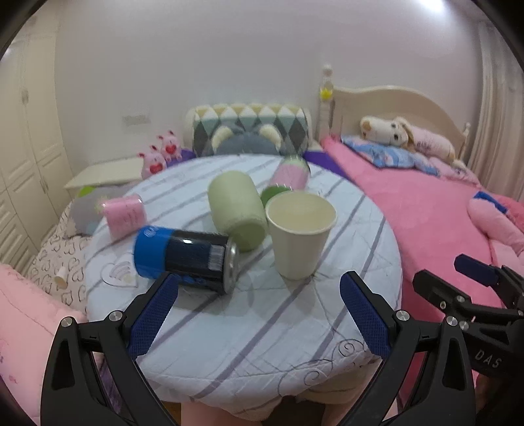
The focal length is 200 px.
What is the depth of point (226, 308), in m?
0.196
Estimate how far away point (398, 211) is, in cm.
60.2
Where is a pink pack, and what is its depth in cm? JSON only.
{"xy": [124, 215], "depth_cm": 25.3}
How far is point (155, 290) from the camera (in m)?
0.084
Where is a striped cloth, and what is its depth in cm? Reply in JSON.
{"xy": [262, 327], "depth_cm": 17.9}
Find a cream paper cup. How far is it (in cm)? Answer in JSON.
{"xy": [299, 234], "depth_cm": 17.2}
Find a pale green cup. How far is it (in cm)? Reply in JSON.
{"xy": [237, 209], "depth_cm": 24.3}
